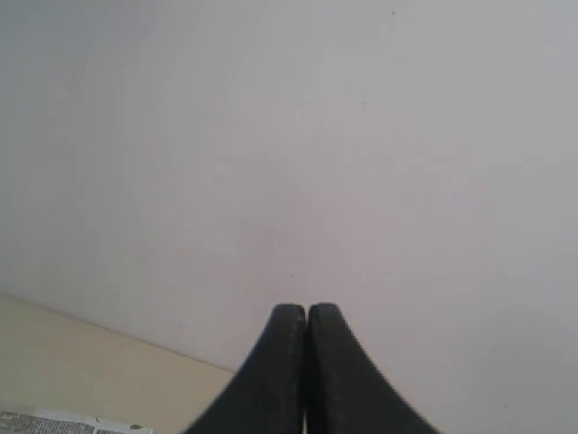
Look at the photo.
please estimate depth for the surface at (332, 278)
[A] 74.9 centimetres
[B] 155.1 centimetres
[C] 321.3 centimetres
A
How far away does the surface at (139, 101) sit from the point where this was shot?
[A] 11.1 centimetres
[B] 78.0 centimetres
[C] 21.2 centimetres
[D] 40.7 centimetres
B
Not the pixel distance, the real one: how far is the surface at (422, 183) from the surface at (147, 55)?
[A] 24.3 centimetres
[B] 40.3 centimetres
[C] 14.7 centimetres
B
